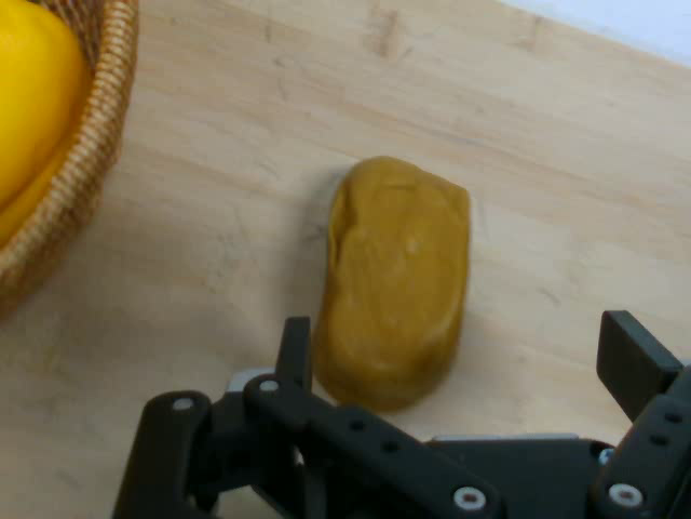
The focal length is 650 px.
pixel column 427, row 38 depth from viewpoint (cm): 27.5
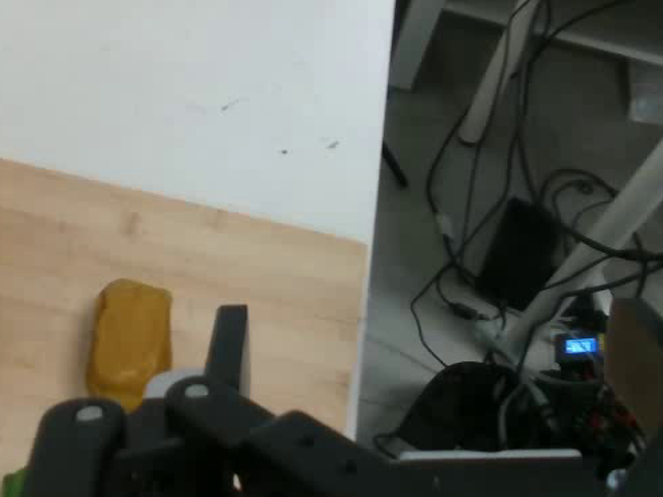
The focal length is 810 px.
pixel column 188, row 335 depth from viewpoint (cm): 57.1
